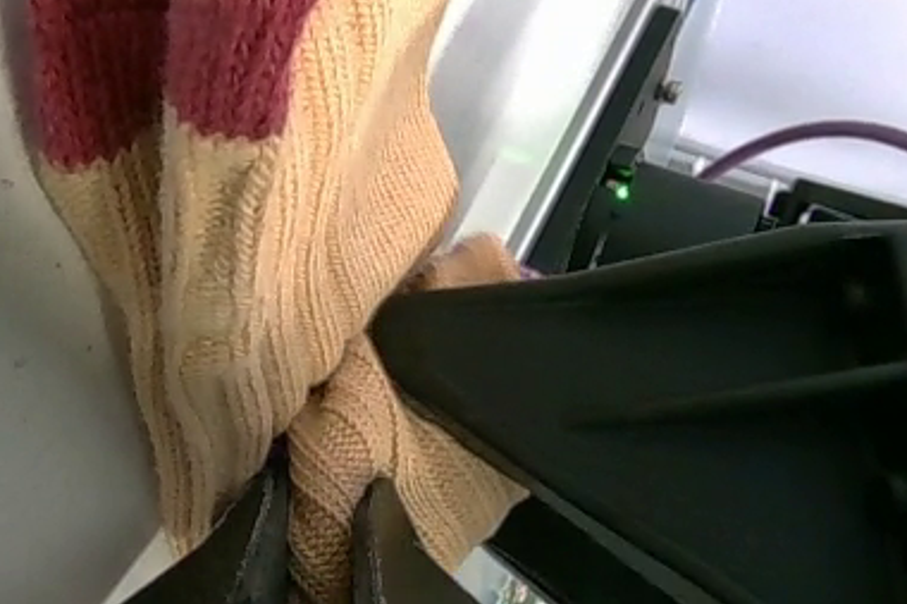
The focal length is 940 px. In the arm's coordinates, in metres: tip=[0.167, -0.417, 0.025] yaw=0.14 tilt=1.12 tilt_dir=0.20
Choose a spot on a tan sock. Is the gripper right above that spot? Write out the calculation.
Tan sock: at (285, 185)
Going straight down, the gripper lands at: (326, 491)
Offset right in the image ≈ -0.004 m
Offset up in the image ≈ 0.060 m
Image right, in the arm's axes = (cos(yaw), sin(yaw)) = (cos(0.14), sin(0.14)) = (0.990, 0.140)
Image up, in the arm's axes = (-sin(yaw), cos(yaw)) = (-0.140, 0.990)
Move = offset right × image right + offset up × image up = -0.004 × (0.990, 0.140) + 0.060 × (-0.140, 0.990) = (-0.012, 0.059) m
Goal = tip + move = (0.167, -0.417) + (-0.012, 0.059) = (0.155, -0.358) m
Length of the move = √((-0.012)² + 0.059²) = 0.060 m
Lined up (within 0.02 m)? 0.060 ≥ 0.02, so no
